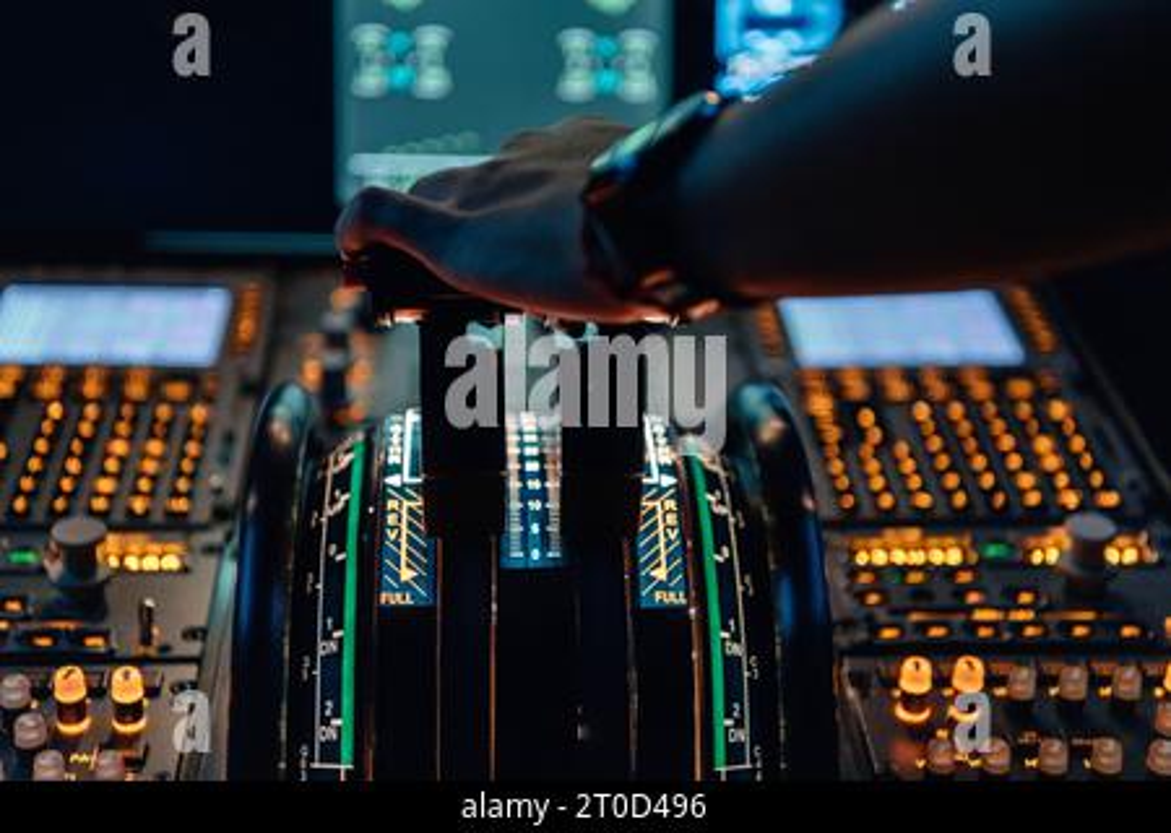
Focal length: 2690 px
Give me a length estimate for the small digital display seen at (x=901, y=331).
(A) 0.205 m (B) 0.101 m (C) 0.415 m (D) 0.050 m
B
Calculate the distance from the rotary knob seen at (x=79, y=563) to the small digital display seen at (x=901, y=331).
(A) 0.396 m (B) 1.533 m (C) 0.622 m (D) 0.977 m
A
How wide is the rotary knob seen at (x=79, y=563) from the gripper's point of view?
0.021 m
Report the longest visible dimension of the rotary knob seen at (x=79, y=563).
(A) 0.035 m (B) 0.018 m
A
